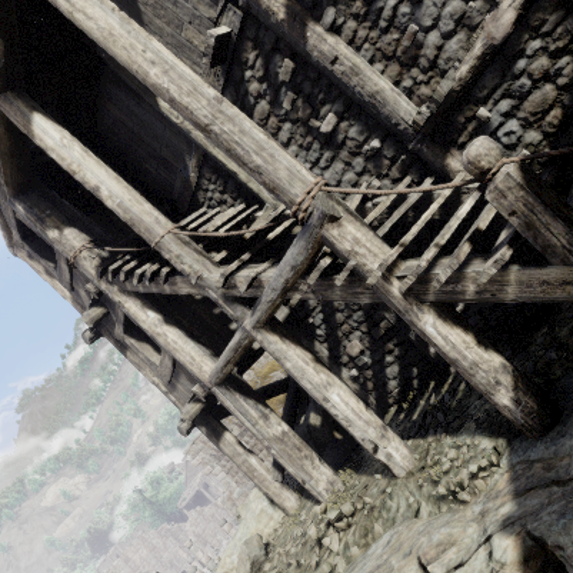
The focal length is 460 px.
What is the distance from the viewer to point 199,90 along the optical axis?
15.7 ft

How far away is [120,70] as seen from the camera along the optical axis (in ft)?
27.3

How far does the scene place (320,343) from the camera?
30.7 feet

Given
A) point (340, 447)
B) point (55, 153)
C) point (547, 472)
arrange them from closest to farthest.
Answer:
1. point (547, 472)
2. point (55, 153)
3. point (340, 447)

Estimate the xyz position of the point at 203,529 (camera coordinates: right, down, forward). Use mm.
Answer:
(-8174, 24615, 45641)

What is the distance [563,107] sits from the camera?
4640 millimetres

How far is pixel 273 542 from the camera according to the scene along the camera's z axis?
9.35 m

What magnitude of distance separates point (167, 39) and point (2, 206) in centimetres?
491

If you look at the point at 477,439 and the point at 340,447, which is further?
the point at 340,447

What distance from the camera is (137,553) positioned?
5011 cm

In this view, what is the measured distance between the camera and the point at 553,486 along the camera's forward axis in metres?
3.62

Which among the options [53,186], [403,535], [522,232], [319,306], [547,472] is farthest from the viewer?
[53,186]

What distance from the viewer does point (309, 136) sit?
6.87 m

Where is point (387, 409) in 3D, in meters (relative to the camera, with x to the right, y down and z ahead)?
(2.13, 2.56, 9.14)

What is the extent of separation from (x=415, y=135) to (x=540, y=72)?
152cm

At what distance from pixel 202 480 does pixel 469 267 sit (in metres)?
61.1

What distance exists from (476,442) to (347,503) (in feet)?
9.05

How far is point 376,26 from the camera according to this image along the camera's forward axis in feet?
18.0

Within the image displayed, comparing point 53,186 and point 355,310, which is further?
point 53,186

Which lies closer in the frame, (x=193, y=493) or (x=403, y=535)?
(x=403, y=535)

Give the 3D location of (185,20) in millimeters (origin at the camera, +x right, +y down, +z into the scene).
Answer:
(-1424, -3843, 7148)

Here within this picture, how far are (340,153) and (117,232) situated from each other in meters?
7.01

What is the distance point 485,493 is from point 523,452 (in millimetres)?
654
